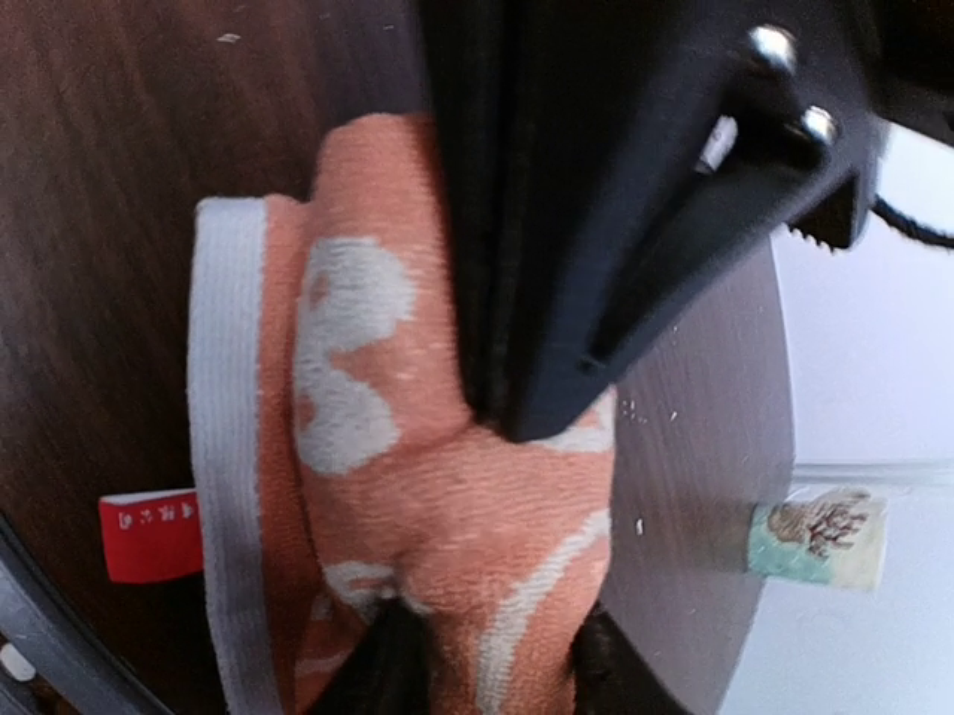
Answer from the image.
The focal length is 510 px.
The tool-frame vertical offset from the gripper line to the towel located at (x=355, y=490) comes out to four centimetres up.
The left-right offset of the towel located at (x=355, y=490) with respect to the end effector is two centimetres left.
